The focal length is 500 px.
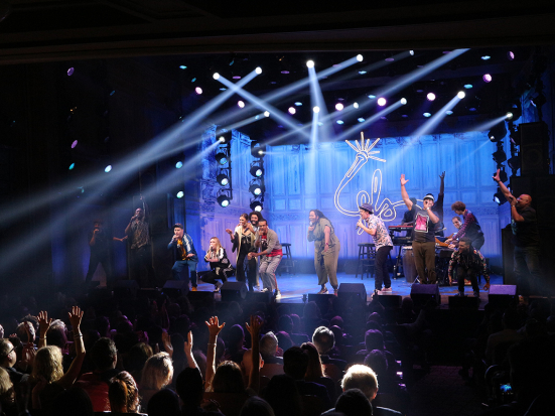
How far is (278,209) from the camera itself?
62.4 ft

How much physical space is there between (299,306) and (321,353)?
10.5 ft

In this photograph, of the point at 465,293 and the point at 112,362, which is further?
the point at 465,293

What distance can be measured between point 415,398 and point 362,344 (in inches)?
34.1

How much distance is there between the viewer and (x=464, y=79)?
12.6 meters

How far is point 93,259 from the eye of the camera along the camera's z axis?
35.5 ft

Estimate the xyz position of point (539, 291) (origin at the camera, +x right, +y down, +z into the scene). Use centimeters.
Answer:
(422, 135, 803)

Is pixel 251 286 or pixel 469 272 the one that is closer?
pixel 469 272

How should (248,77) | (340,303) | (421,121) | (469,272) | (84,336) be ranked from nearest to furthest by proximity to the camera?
1. (84,336)
2. (340,303)
3. (469,272)
4. (248,77)
5. (421,121)

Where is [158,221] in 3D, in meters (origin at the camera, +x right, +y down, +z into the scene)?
(-3.05, 0.34, 12.97)

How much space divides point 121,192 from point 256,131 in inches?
191

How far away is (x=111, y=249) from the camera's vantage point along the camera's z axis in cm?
1217

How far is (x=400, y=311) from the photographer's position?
284 inches

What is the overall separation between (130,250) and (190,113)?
4587mm

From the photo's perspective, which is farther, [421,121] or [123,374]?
[421,121]

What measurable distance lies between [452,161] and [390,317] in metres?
11.5

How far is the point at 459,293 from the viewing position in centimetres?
875

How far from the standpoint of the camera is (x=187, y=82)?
14.4 metres

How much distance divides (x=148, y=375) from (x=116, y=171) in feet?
32.9

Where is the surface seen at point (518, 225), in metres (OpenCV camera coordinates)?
(3.87, 0.28, 8.02)

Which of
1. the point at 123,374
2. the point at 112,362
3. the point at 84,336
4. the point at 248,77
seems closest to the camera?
the point at 123,374

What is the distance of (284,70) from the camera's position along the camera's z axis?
38.1 ft

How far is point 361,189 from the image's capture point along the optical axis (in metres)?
17.9
